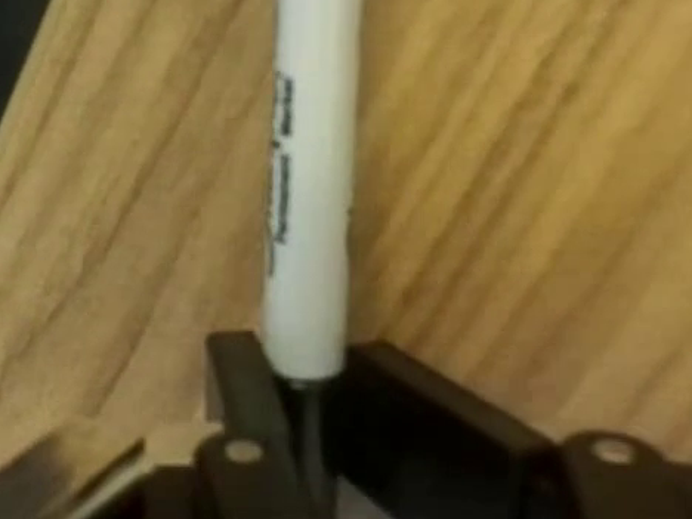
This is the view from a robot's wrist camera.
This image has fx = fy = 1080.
Question: distance from camera to the surface at <352, 380>?
Answer: 16.4 centimeters.

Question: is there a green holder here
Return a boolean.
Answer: False

Question: If you measured straight from the white marker near <320, 59> to the surface at <666, 126> with a ruler, what would you get?
Answer: 4.7 centimeters.

Question: Check which of the surface at <65, 74> and the surface at <496, 441> is farther from the camera.
Answer: The surface at <65, 74>.

